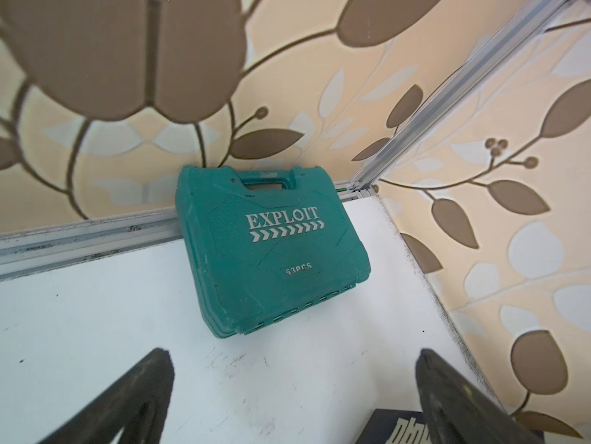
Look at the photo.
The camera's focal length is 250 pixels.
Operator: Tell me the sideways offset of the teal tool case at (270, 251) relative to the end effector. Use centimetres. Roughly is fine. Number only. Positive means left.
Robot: +3
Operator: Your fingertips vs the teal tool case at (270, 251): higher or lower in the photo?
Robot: lower
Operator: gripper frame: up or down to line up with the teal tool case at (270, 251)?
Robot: down
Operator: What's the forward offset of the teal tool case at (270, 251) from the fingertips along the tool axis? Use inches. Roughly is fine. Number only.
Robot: 7
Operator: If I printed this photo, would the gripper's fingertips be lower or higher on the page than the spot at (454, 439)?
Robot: higher
